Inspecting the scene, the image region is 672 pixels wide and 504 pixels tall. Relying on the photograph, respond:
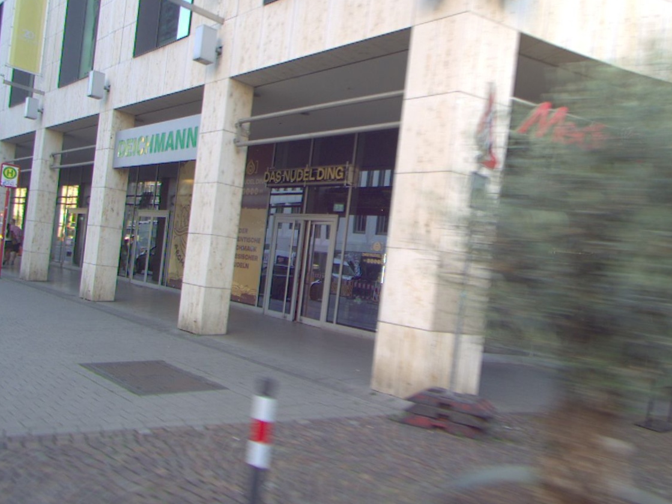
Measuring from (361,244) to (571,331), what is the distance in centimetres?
4196

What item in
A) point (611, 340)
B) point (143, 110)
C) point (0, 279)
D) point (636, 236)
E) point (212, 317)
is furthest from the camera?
point (0, 279)

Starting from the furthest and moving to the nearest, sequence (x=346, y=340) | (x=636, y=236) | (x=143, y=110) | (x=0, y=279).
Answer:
(x=0, y=279)
(x=143, y=110)
(x=346, y=340)
(x=636, y=236)

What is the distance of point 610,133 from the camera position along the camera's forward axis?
1.75 metres

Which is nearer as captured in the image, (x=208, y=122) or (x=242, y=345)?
(x=242, y=345)

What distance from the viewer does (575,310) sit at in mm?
1578

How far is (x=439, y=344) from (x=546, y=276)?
5.11 m

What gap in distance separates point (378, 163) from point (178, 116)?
506cm

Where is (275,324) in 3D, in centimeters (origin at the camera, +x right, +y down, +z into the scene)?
(-132, 156, 1336)

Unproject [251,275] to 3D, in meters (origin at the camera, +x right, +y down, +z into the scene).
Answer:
(-2.10, 0.59, 15.31)

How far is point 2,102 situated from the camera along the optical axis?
21911mm

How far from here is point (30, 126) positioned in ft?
62.5

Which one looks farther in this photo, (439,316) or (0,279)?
(0,279)

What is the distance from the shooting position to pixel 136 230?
20740mm

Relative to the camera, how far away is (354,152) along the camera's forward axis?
14.8 m

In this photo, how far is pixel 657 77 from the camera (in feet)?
4.25

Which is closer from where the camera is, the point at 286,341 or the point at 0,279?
the point at 286,341

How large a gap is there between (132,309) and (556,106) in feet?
42.3

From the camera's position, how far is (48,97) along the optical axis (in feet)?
58.7

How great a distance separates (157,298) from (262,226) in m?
3.77

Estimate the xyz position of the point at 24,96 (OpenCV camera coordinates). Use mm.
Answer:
(-10402, -4992, 21364)

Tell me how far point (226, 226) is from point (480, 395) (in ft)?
17.4

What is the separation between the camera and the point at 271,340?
1068 centimetres
